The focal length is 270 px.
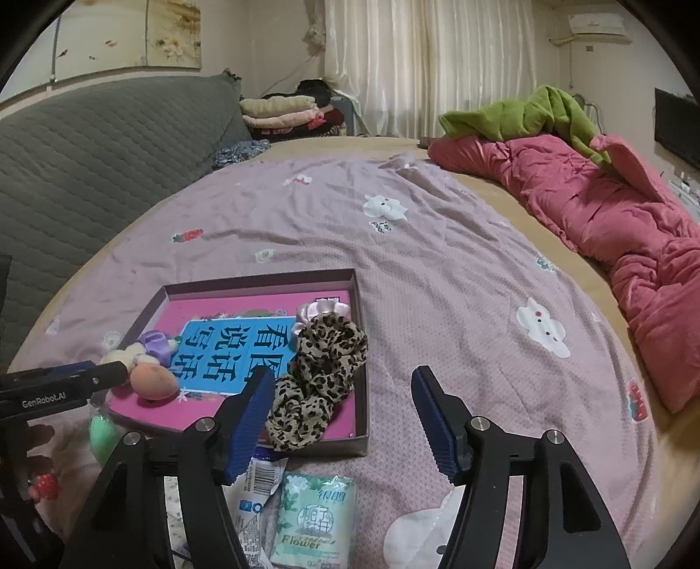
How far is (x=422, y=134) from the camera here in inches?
88.03

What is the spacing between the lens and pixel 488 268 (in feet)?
1.23

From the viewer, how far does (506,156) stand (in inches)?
26.35

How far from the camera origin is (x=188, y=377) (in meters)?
0.25

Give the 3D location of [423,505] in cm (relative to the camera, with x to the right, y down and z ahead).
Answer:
(5.8, 15.3, 15.2)

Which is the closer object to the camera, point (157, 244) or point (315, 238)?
point (315, 238)

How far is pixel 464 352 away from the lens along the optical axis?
26.5cm

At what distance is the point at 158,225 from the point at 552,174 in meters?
1.09

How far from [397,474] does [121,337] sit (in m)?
0.40

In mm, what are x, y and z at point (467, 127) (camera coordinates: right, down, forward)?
(420, -595, 725)

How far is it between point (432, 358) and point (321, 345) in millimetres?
131

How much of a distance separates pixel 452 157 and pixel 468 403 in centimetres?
89.7

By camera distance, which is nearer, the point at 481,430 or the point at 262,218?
the point at 481,430

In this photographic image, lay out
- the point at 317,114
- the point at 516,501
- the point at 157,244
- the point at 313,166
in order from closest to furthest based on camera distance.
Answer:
1. the point at 516,501
2. the point at 157,244
3. the point at 313,166
4. the point at 317,114

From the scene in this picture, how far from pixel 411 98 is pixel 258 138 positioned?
155.7cm

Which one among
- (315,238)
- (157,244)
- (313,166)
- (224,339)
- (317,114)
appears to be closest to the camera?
(224,339)

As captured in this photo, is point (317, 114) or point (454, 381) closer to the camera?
point (454, 381)

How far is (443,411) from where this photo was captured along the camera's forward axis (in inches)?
3.17

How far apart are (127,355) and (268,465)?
0.683 feet

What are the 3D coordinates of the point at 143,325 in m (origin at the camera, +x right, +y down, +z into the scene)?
(-0.285, 0.036, 0.303)

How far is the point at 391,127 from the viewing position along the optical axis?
2.26 meters

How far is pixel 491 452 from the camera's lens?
0.192 feet

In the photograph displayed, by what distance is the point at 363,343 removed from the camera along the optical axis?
215mm
